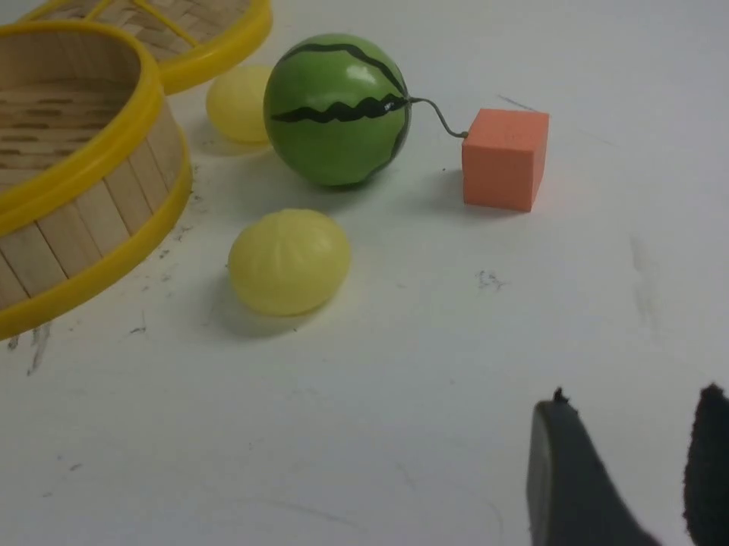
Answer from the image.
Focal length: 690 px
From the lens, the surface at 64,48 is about 0.439 m away.
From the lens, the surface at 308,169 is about 0.358 m away.
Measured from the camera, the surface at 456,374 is 0.280 m away.
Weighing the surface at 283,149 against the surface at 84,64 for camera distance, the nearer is the surface at 283,149.
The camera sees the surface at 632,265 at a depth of 0.307 m.
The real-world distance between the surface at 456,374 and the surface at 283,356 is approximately 0.076 m.
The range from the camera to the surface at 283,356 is 0.299 m.
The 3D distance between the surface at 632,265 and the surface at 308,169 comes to 0.164 m.
